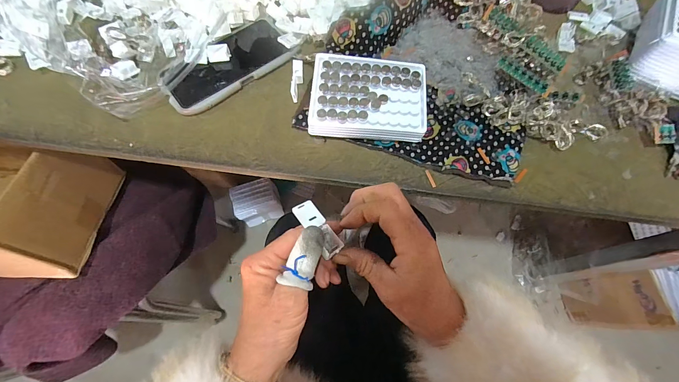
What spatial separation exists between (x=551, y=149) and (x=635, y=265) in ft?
1.891

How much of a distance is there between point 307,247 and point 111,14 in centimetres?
45.9

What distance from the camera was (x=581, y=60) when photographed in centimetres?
41.6

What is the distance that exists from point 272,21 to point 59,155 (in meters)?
0.360

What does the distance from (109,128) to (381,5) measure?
0.366m

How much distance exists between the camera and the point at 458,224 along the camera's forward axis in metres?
1.046

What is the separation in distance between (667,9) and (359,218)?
1.532 ft

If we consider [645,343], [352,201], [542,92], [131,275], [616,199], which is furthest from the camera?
[645,343]

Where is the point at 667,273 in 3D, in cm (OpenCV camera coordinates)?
(77.0, 19.2, 71.5)

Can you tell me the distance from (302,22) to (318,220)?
11.25 inches

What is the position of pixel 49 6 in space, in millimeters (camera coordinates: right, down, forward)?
(-399, -254, 419)

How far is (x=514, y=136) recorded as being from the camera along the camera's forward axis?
0.361 meters

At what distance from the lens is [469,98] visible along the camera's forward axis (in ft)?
1.242

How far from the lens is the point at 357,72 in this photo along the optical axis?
35.3cm

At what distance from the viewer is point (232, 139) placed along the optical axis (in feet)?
1.204

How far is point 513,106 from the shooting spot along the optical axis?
0.362 meters

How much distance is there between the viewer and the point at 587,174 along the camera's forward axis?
0.354 metres

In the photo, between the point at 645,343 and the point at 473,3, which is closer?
the point at 473,3

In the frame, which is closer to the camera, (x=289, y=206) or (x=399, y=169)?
(x=399, y=169)

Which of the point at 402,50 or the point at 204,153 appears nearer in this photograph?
the point at 204,153

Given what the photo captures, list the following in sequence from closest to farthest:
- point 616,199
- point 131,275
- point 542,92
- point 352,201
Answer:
point 352,201 → point 616,199 → point 542,92 → point 131,275

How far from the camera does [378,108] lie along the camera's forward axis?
1.125 feet

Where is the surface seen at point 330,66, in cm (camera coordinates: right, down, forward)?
(-1.0, -14.4, 35.3)
